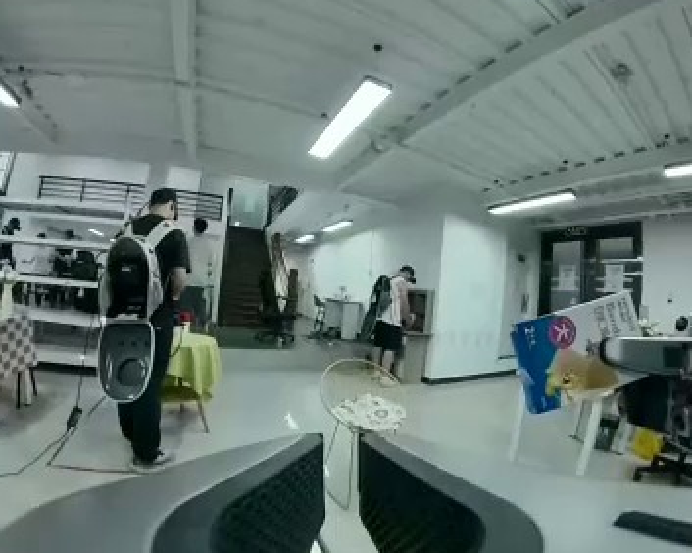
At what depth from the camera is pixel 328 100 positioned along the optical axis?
2480mm

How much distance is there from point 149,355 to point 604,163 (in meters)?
4.50

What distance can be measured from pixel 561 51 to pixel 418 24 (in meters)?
0.90

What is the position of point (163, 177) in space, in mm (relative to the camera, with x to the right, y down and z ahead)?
(-2265, -1251, 3268)

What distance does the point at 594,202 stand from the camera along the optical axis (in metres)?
3.46

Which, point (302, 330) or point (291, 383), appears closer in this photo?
point (291, 383)

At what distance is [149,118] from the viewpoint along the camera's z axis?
8.941 ft

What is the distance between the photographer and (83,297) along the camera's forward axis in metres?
3.28

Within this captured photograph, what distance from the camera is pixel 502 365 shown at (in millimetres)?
4439

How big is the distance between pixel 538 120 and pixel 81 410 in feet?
15.37

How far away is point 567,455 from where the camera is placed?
1.86 m

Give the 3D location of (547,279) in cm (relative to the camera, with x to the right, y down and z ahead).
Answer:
(371.3, 2.9, 482.5)

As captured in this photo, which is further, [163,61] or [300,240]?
[300,240]

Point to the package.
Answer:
(557,357)

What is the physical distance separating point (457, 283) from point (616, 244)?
9.399ft

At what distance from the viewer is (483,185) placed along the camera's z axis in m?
3.86

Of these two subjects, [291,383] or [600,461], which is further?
[291,383]

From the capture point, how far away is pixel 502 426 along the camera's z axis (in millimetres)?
2501
